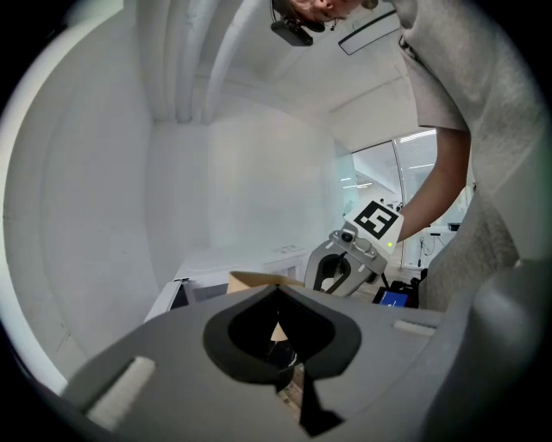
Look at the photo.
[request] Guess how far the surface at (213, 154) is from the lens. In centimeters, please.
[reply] 101.6 cm
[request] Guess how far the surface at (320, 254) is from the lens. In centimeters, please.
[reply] 20.7 cm
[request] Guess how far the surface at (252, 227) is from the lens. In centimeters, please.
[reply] 120.8 cm
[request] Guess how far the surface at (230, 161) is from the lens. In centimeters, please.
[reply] 109.6 cm
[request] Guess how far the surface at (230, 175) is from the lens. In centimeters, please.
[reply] 110.2 cm
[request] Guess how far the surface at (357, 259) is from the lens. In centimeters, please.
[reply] 17.5 cm
